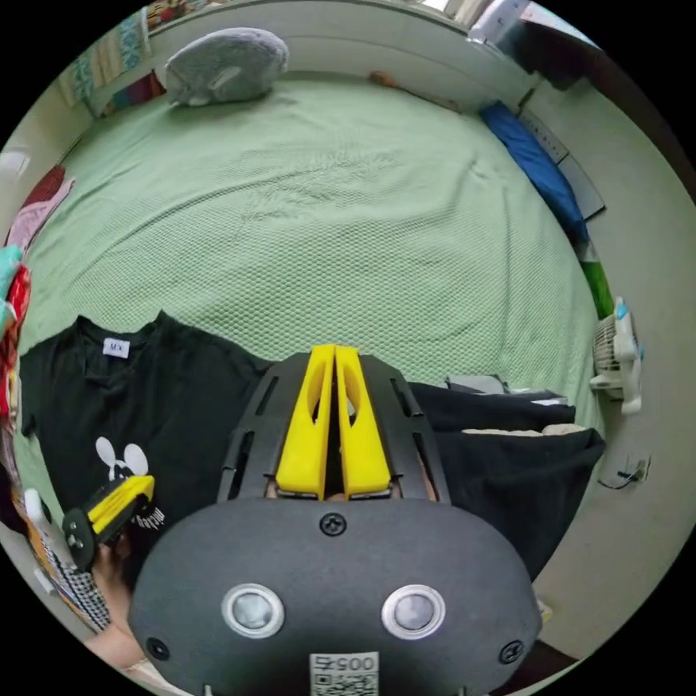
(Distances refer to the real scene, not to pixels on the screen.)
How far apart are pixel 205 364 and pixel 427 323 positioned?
337mm

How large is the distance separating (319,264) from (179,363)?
0.846ft

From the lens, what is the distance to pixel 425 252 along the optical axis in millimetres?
366

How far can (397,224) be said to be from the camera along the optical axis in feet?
1.211

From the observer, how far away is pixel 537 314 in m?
0.402

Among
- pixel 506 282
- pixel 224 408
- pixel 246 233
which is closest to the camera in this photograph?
pixel 224 408

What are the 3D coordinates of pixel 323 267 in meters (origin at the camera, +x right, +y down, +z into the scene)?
(-0.037, -0.124, 0.329)

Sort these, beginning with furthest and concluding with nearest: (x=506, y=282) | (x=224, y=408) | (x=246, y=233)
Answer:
(x=506, y=282), (x=246, y=233), (x=224, y=408)

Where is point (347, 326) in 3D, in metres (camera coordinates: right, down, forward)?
(-0.001, -0.030, 0.317)

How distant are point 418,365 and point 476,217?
402 mm

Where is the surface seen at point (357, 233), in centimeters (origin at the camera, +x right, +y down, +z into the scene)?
(1.8, -19.3, 35.0)

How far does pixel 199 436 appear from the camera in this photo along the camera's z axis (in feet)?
0.847

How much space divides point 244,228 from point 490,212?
0.573 meters

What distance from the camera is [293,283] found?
1.036ft

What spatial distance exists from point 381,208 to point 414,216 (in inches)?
2.67

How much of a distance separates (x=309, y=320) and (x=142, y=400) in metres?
0.293

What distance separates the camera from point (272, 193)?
358mm

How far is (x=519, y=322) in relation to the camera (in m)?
0.382

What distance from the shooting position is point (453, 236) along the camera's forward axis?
0.394m

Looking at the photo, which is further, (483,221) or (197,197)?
(483,221)

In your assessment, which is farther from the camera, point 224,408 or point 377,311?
point 377,311

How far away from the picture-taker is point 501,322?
1.206 feet

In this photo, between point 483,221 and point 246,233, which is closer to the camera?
point 246,233
